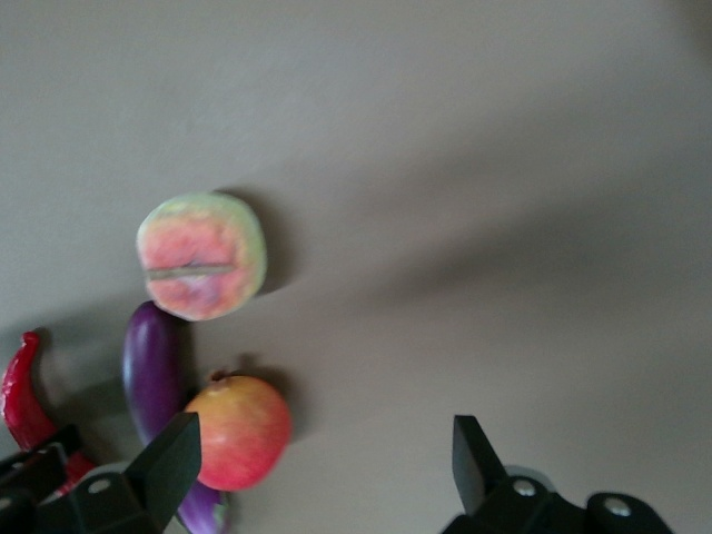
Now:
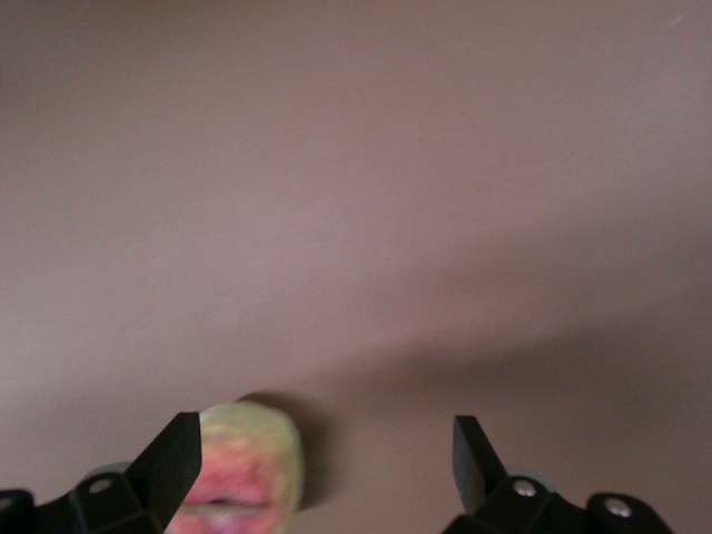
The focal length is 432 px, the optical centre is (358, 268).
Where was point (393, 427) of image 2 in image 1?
[343, 207]
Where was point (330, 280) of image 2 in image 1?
[270, 70]
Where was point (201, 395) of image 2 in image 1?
[165, 199]
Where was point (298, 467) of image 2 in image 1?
[260, 243]
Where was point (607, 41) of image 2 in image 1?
out of view
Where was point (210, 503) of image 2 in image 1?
[185, 266]
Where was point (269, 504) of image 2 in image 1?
[235, 265]
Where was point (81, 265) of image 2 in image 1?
[17, 80]
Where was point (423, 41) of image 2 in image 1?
out of view
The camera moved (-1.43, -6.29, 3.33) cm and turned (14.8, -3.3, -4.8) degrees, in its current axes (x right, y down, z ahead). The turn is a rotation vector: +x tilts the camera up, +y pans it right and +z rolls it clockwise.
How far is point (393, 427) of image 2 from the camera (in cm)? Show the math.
In image 1: (343, 207)
Lens distortion: small
Corrected for the turn = (343, 207) rotated by (-14.8, 3.3, 4.8) degrees = (368, 319)
Parallax in y = 319 − 427 = -108 px
Pixels from centre = 319 − 268 = 51 px
Depth = (focal length × move down − pixels from centre × move ahead) ÷ parallax = (432 × (-6.29) − 51 × 3.33) ÷ (-108) = (-2717.28 − 169.83) ÷ (-108) = -2887.11 ÷ (-108) = 26.7 cm
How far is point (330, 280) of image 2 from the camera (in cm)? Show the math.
In image 1: (270, 70)
Lens distortion: small
Corrected for the turn = (270, 70) rotated by (-14.8, 3.3, 4.8) degrees = (313, 189)
Parallax in y = 189 − 280 = -91 px
Pixels from centre = 189 − 268 = -79 px
Depth = (focal length × move down − pixels from centre × move ahead) ÷ parallax = (432 × (-6.29) − (-79) × 3.33) ÷ (-91) = (-2717.28 − (-263.07)) ÷ (-91) = -2454.21 ÷ (-91) = 27.0 cm
